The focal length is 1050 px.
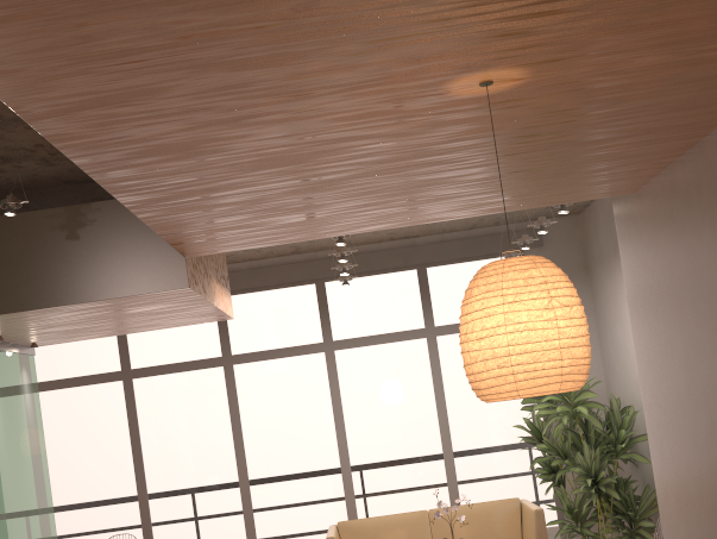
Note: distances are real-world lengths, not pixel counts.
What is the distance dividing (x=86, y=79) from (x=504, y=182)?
8.99 feet

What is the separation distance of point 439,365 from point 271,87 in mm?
7384

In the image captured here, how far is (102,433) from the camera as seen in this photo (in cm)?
1029

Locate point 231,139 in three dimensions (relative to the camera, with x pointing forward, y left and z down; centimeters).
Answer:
(373, 45, -45)

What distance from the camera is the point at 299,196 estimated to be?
4844 millimetres

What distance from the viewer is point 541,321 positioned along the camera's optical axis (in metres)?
3.20

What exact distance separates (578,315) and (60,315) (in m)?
4.07

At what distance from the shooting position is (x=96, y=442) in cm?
1029

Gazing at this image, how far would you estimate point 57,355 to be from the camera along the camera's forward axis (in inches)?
409

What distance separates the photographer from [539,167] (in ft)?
16.3

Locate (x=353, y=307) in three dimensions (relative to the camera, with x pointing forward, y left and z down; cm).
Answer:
(1045, 5, 38)

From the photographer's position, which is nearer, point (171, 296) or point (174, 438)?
point (171, 296)

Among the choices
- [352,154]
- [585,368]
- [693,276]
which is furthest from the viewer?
[693,276]

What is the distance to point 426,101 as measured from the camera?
362cm

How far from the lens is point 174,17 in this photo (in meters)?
2.58

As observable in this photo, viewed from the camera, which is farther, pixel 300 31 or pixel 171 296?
pixel 171 296

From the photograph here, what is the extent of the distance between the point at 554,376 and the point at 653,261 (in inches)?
113

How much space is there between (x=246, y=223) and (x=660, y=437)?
2742 mm

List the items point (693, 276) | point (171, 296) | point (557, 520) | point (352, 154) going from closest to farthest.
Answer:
point (352, 154) < point (693, 276) < point (171, 296) < point (557, 520)

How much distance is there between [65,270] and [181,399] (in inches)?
176

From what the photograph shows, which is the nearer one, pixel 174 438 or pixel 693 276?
pixel 693 276

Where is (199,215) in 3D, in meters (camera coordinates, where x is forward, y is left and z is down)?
(4.94, 0.75, -0.25)

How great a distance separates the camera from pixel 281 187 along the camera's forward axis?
4.60m
